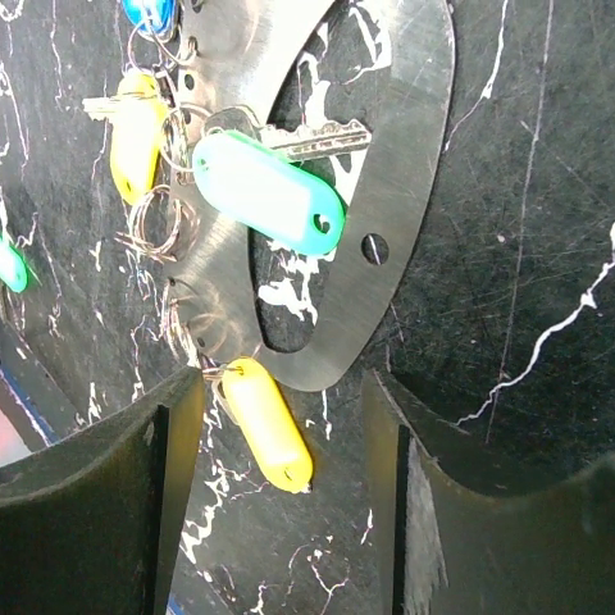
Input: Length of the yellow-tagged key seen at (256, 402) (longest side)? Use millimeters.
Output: Approx. 50 millimeters
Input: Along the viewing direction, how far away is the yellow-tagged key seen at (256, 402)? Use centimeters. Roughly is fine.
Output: Approx. 19 centimeters
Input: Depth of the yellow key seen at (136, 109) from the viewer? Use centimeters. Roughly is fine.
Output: Approx. 18 centimeters
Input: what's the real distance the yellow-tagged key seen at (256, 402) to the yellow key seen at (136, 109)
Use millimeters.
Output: Approx. 103 millimeters
